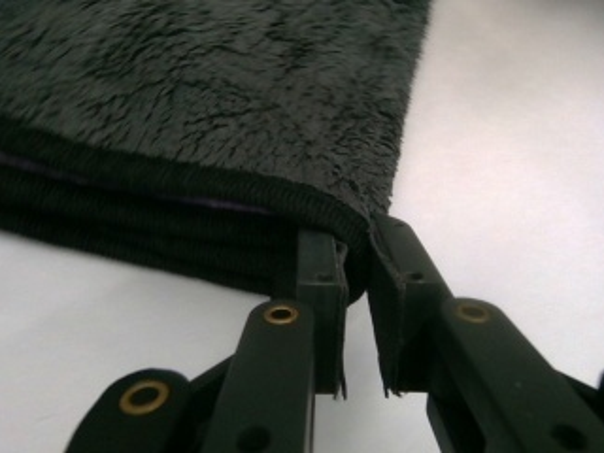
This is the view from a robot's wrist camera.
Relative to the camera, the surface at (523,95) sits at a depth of 177 millimeters.
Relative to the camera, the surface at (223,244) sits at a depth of 97 millimeters.
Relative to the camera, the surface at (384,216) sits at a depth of 97 millimeters.
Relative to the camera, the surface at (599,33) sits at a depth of 207 millimeters.
